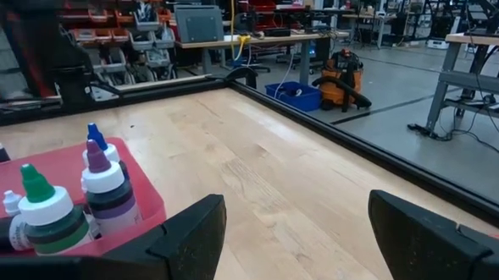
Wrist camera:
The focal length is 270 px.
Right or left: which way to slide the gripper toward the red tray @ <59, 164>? left
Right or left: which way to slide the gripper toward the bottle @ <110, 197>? left
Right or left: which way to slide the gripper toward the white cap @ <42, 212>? left
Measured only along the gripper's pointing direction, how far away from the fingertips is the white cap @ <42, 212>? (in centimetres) 5.2
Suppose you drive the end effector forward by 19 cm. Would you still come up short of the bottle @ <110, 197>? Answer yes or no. no
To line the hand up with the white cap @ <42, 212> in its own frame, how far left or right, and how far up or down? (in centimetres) 15.7 to the left, 4.1 down
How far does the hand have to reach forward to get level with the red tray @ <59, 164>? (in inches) 7.1
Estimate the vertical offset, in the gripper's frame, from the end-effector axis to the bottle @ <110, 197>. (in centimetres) 5.0 down
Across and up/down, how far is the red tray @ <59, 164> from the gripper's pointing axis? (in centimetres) 24.7 to the left, 6.2 down
